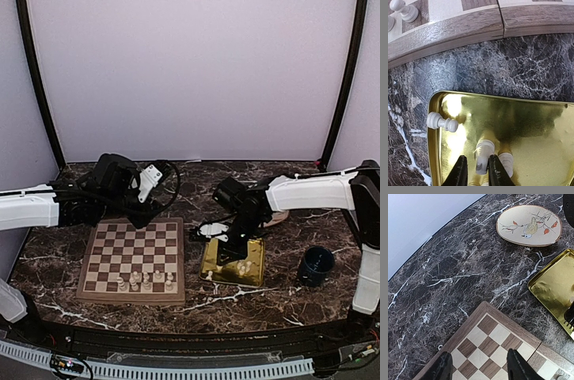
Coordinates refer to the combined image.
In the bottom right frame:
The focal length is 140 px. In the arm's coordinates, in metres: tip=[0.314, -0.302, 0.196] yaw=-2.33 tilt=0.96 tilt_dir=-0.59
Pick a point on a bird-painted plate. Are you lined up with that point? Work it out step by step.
Bird-painted plate: at (528, 225)
Spot straight below the gripper: (500, 355)
Offset right in the image: about 0.118 m
Offset up in the image: about 0.334 m
Image right, in the arm's axes = (cos(yaw), sin(yaw)) = (cos(-2.33), sin(-2.33)) = (-0.688, -0.725)
Image up, in the arm's axes = (-sin(yaw), cos(yaw)) = (0.725, -0.688)
Move = offset right * image right + offset up * image up = 0.118 * (-0.688, -0.725) + 0.334 * (0.725, -0.688) = (0.161, -0.315) m
New position = tip + move = (0.314, -0.302) + (0.161, -0.315) = (0.475, -0.617) m
Distance to move = sqrt(0.161^2 + (-0.315)^2) = 0.354 m
Lined up (within 0.02 m)? 0.354 >= 0.02, so no
